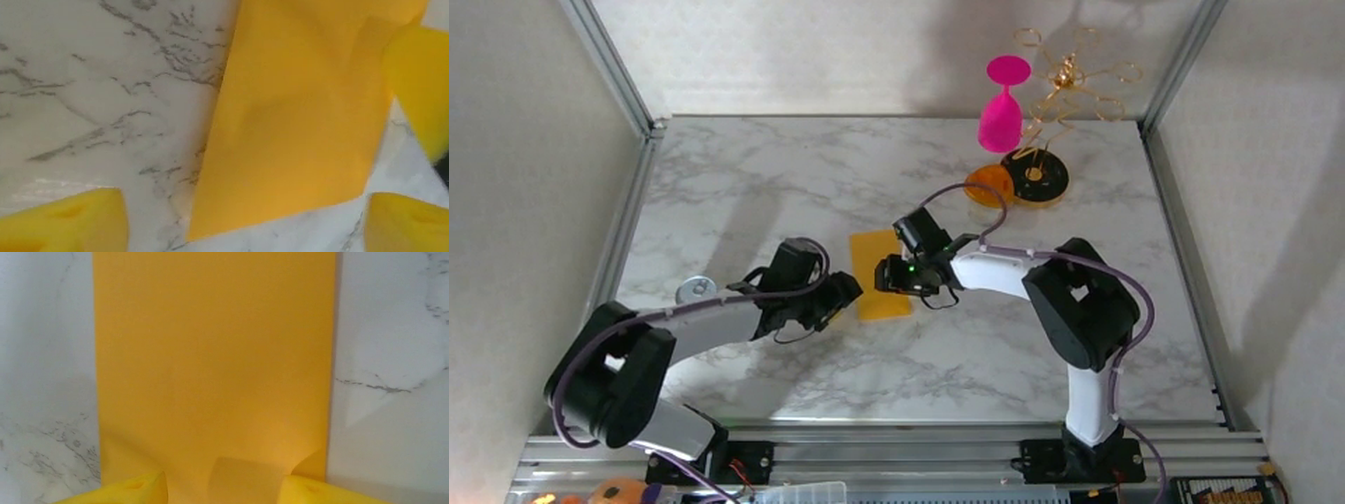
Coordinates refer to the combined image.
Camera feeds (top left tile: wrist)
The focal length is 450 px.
Question: How far do I shift left or right to line up with the folded yellow-orange rectangle at [335, 7]? I need it in inches. No need to be exact. Tell me briefly.
Answer: It comes to 1 in to the right.

